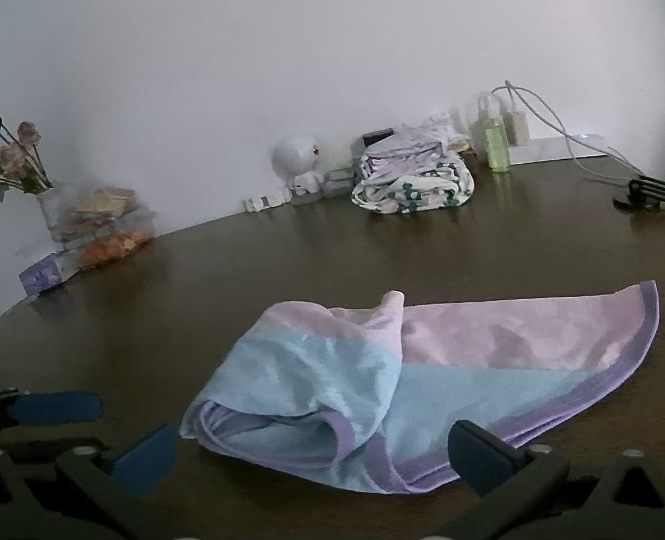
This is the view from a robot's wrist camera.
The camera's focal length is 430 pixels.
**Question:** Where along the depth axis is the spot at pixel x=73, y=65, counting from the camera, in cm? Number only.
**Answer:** 87.8

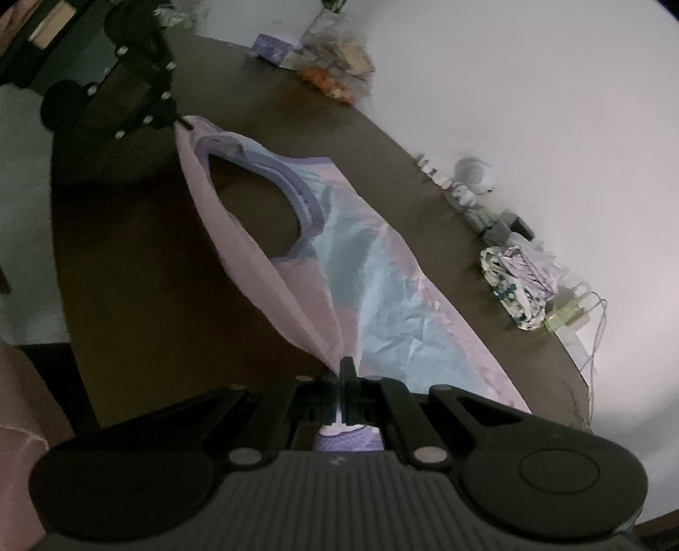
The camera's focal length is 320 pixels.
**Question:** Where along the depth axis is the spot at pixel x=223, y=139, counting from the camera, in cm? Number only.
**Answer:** 29.7

